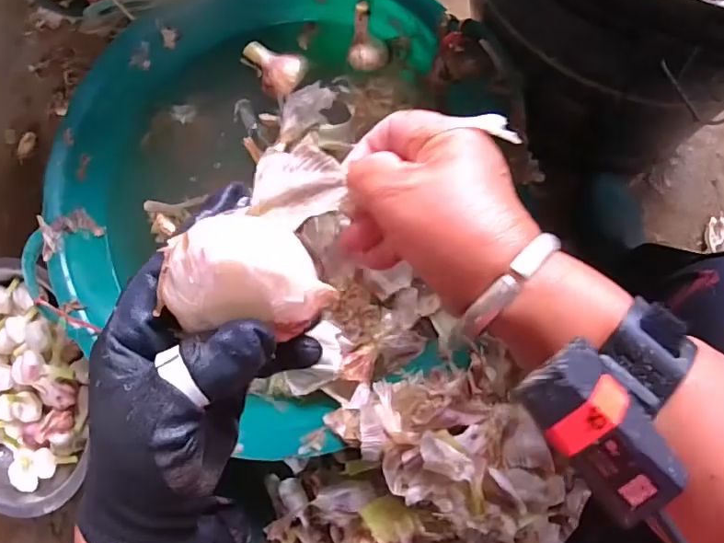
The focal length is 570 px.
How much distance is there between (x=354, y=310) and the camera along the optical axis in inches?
23.68

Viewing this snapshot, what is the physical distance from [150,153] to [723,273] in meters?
0.651

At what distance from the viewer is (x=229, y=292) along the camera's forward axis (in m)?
0.211

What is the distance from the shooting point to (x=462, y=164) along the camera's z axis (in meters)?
0.235

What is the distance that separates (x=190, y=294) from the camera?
213 mm

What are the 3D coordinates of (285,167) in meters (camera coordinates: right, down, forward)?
(-0.037, -0.050, 0.269)

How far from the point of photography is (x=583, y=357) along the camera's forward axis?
180 millimetres

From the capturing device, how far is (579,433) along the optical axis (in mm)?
172

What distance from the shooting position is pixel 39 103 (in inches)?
32.24

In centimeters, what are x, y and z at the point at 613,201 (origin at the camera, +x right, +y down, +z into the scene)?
(28.9, -8.6, 60.7)

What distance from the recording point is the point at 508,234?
22.6cm

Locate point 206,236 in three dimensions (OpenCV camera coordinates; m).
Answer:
(-0.059, -0.014, 0.211)

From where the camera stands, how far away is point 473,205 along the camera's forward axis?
22.6cm

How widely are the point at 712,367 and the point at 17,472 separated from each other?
0.835 m
